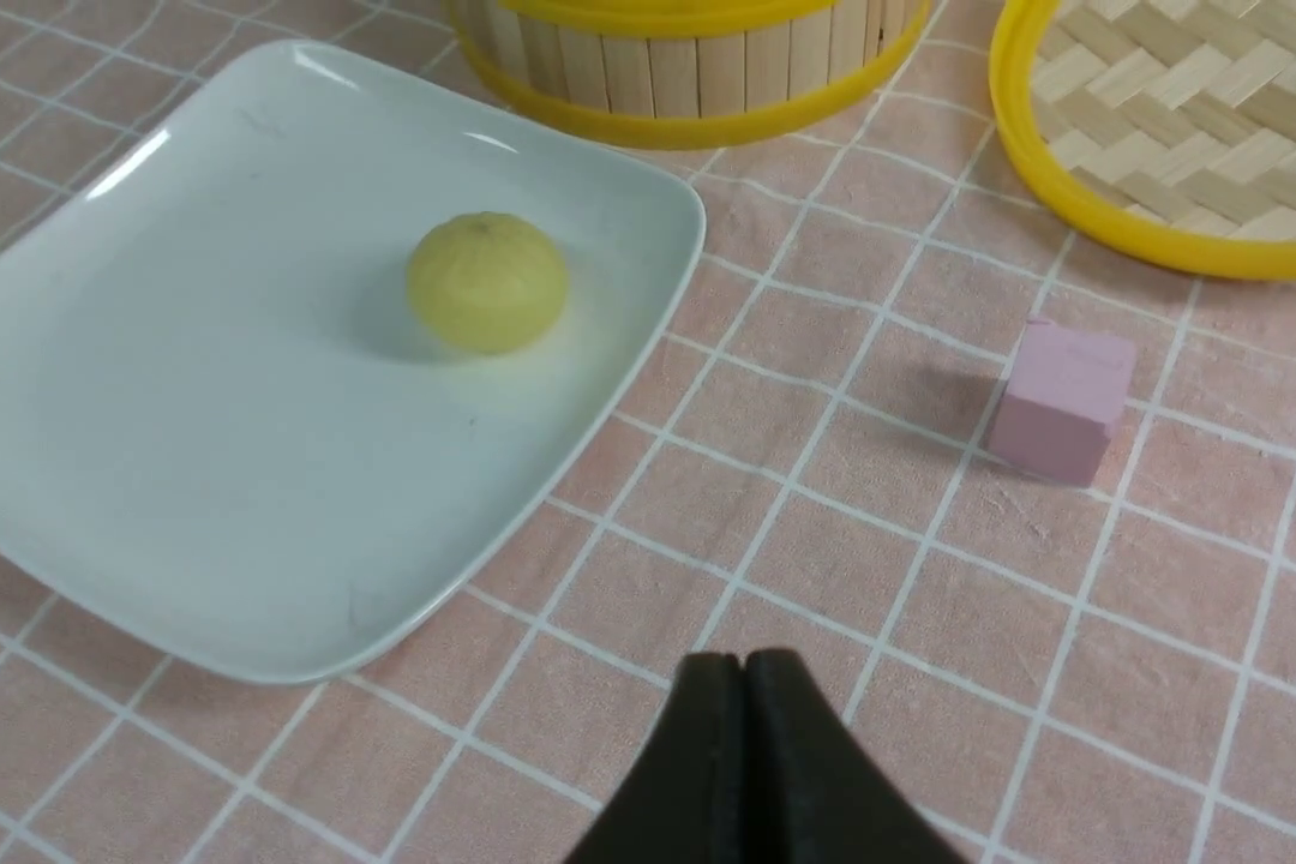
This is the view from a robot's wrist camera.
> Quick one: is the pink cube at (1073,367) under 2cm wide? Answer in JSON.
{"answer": false}
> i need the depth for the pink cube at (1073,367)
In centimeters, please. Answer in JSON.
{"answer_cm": 33.7}
